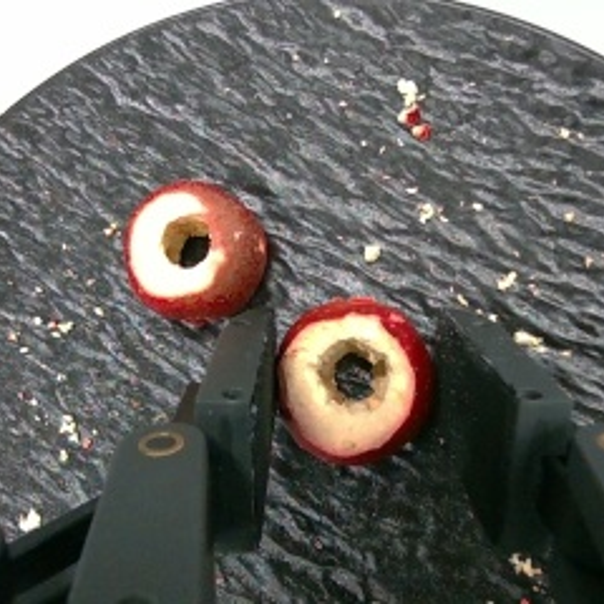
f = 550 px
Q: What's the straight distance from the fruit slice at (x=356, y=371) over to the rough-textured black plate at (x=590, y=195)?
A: ~2.3 inches
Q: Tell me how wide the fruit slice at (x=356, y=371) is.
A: ~1.0 inches
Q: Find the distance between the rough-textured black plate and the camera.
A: ~4.2 inches
